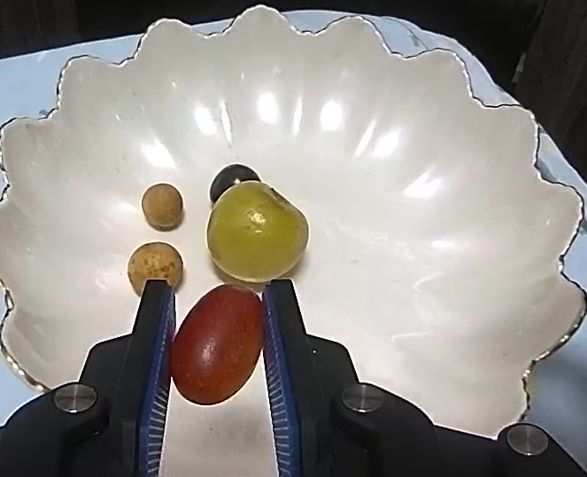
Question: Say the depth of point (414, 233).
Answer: around 30.3 cm

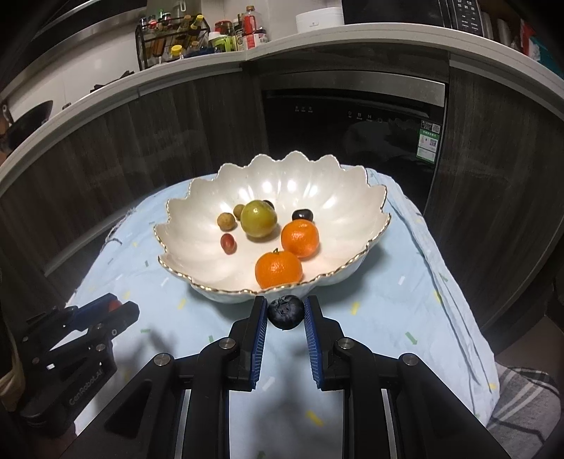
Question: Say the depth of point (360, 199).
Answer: around 27.0 cm

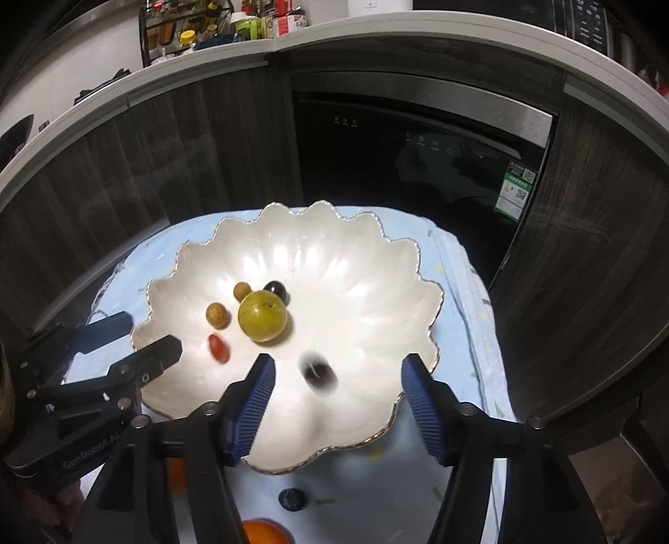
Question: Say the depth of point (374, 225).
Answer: around 26.9 cm

